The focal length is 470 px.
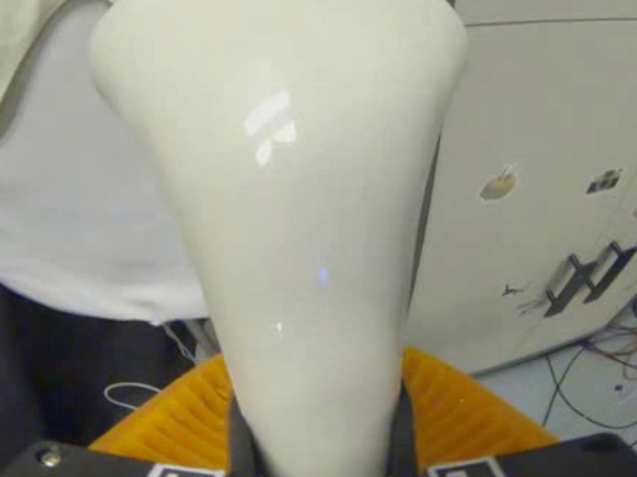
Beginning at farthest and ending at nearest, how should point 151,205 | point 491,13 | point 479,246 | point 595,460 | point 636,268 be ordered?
1. point 636,268
2. point 479,246
3. point 151,205
4. point 491,13
5. point 595,460

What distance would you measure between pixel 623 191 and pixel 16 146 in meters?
0.587

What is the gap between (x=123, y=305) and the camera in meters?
0.411

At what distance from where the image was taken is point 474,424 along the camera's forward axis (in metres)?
0.101

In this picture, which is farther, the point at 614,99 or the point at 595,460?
the point at 614,99

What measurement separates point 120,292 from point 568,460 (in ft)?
1.299

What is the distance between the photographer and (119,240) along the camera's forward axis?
0.353 meters

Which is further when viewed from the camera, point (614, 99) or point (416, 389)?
point (614, 99)

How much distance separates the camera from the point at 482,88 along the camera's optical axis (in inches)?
11.75

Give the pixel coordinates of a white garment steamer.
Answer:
(281, 198)

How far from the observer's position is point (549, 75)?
0.981ft

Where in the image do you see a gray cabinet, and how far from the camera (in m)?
[605, 52], 0.288 m

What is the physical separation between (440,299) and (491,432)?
0.484 m

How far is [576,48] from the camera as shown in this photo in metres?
0.281

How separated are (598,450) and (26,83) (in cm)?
32.9

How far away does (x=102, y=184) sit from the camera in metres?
0.308

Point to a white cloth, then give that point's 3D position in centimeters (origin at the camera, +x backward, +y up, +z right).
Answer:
(55,198), at (-31.1, 2.6, -19.3)

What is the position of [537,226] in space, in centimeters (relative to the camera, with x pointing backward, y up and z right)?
(-47.2, 0.8, 23.4)

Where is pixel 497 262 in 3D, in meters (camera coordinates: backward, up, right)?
(-0.516, -0.037, 0.203)

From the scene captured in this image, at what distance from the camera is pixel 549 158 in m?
0.378
